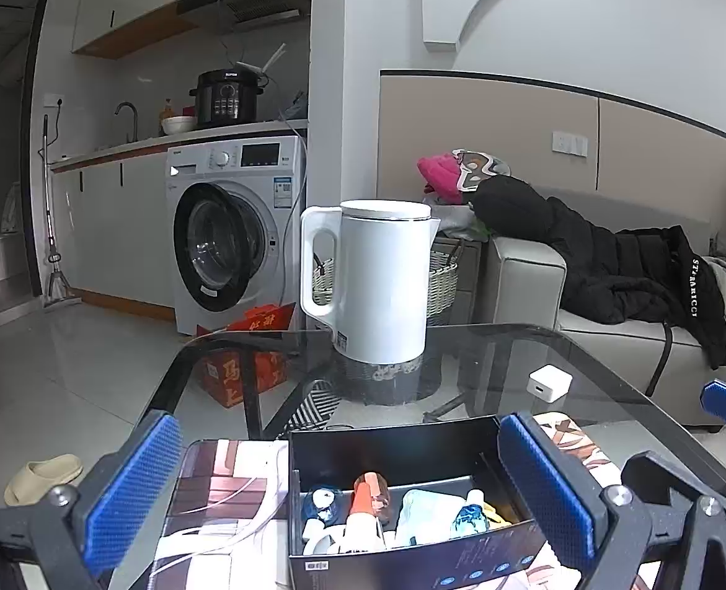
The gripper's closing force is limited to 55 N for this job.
Input: Tell me how far into the scene the box at (407, 516) sits, measured from the camera. (in m)
Output: 0.25 m.
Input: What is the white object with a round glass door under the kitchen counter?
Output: It is a front-loading washing machine.
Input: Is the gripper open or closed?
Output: Open
Input: depth from camera for the tabletop at (497, 361)
(in m)
Output: 0.57 m or so.
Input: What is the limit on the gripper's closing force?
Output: 55 N
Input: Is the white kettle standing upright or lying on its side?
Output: Standing upright
